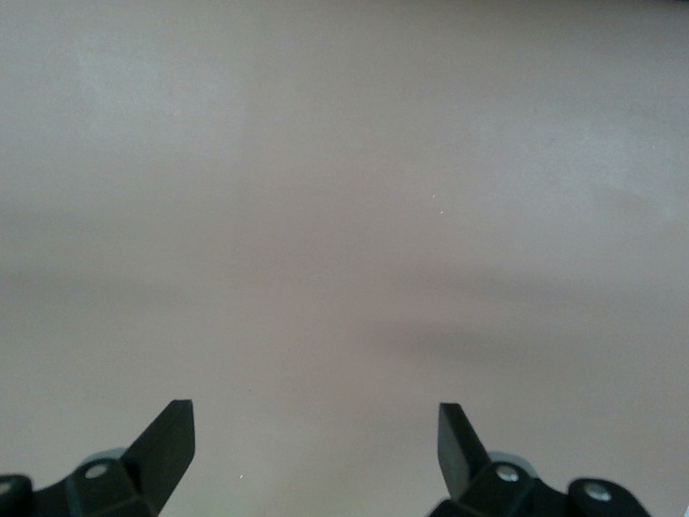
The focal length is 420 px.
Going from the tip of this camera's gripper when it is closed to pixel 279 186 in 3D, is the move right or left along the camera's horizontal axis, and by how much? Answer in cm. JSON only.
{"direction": "left", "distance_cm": 7.4}

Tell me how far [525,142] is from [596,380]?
1.158 feet

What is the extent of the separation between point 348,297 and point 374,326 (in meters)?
0.054

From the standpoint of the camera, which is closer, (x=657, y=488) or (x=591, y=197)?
(x=591, y=197)

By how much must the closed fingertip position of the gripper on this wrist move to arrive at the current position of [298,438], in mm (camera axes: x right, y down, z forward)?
(-59, 197, 434)

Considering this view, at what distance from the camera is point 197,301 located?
1.810ft

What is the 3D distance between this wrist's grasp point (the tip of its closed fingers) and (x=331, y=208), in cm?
38.9

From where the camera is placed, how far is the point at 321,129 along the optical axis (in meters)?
0.511

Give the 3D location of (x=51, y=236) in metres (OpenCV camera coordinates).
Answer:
(-0.379, -0.030, 0.528)

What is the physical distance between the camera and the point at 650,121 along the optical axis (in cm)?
51.9

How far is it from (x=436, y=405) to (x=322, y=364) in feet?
0.570

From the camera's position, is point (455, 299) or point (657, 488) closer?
point (455, 299)

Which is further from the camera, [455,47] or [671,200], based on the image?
[671,200]

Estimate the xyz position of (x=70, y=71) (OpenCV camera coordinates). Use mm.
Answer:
(-328, -224, 489)

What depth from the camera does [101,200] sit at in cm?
52.1

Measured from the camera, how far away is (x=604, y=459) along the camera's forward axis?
617 mm

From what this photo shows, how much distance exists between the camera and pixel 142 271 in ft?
1.777

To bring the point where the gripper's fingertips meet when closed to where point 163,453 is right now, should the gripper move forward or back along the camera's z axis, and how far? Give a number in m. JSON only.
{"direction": "back", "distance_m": 0.039}

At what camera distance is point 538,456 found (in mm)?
613

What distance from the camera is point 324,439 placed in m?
0.599

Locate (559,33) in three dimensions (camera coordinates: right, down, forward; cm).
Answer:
(25.5, -27.2, 49.6)

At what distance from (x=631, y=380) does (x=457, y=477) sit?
61.0cm

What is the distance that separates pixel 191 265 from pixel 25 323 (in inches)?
9.46

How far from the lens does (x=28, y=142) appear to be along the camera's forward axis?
50.4 centimetres

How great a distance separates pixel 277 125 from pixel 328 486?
515mm

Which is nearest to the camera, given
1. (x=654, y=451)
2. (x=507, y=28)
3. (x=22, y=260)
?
(x=507, y=28)

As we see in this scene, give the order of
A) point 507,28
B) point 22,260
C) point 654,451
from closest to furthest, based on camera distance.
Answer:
point 507,28 < point 22,260 < point 654,451
